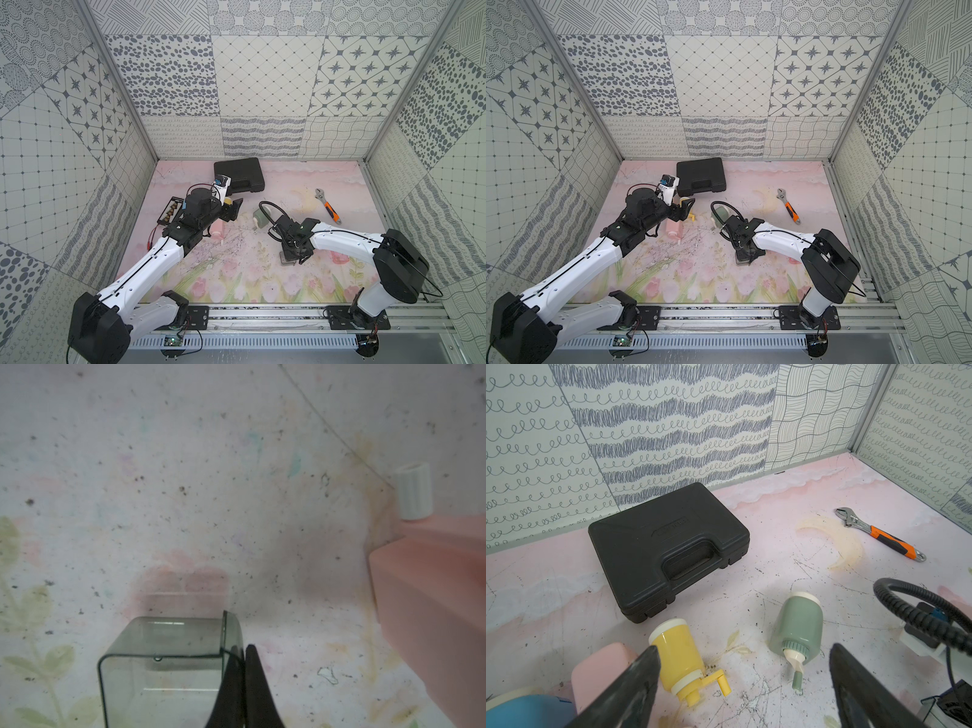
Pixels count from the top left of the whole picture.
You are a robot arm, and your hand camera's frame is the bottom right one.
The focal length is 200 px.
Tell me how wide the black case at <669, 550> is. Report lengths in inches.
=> around 9.0 inches
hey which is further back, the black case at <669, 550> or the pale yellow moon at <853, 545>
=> the pale yellow moon
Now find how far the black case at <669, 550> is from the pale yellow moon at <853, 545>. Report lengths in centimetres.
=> around 38.5 centimetres
